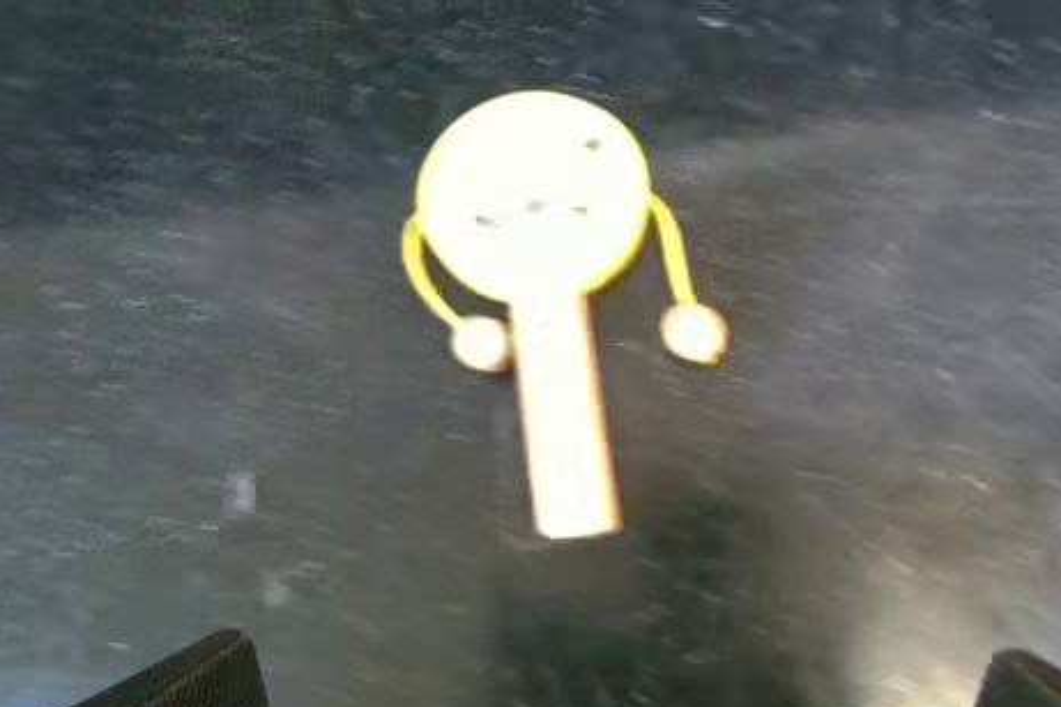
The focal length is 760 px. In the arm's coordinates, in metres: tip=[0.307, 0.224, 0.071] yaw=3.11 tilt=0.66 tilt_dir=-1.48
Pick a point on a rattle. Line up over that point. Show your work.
Rattle: at (539, 203)
Spot straight below the gripper: (648, 613)
Error right in the picture ≈ -0.025 m
Error up in the picture ≈ 0.087 m
Picture right, in the arm's axes = (cos(yaw), sin(yaw)) = (cos(3.11), sin(3.11)) = (-1.000, 0.032)
Picture up, in the arm's axes = (-sin(yaw), cos(yaw)) = (-0.032, -1.000)
Move = error right * picture right + error up * picture up = -0.025 * (-1.000, 0.032) + 0.087 * (-0.032, -1.000) = (0.022, -0.088) m
Target = tip + move = (0.307, 0.224) + (0.022, -0.088) = (0.329, 0.136) m
Distance to move = sqrt(0.022^2 + (-0.088)^2) = 0.091 m
Lined up before the move (within 0.02 m)? 0.091 >= 0.02, so no
